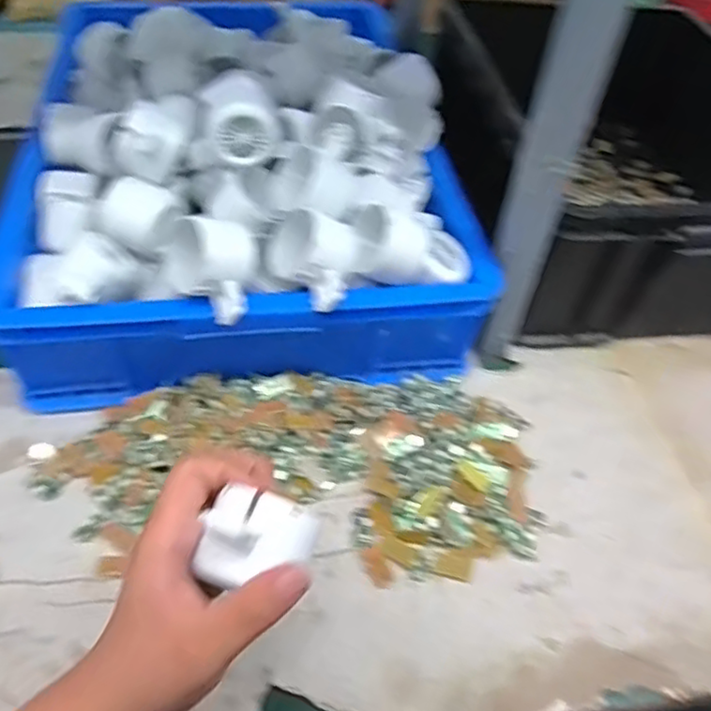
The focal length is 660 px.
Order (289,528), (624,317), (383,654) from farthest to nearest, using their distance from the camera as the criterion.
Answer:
(624,317) → (383,654) → (289,528)

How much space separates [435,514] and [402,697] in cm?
13.3

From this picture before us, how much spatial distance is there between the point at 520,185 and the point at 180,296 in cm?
27.9

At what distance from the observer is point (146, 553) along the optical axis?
329 millimetres

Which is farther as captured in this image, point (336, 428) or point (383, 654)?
point (336, 428)

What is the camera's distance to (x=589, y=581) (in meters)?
0.503

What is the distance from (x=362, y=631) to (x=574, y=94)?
40.2cm

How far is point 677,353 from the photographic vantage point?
0.677 metres

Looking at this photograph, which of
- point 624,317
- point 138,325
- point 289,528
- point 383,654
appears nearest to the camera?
point 289,528

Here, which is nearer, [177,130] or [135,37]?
[177,130]

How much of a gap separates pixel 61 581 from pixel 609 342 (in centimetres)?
54.6

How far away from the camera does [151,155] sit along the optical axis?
51.1cm

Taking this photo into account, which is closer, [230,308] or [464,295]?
[230,308]

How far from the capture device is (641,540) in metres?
0.528

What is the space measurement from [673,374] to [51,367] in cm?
58.9

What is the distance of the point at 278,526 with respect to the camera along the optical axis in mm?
334

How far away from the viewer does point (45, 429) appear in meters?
0.561

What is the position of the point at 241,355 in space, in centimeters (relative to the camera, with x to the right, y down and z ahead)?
(-10.2, 0.0, 58.5)

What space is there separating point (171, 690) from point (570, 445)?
1.308 ft

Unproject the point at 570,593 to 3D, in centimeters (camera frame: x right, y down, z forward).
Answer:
(16.0, 17.7, 49.5)

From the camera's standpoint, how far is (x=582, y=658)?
1.526 feet

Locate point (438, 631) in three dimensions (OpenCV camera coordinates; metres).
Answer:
(0.059, 0.196, 0.471)

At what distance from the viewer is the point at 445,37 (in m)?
0.809
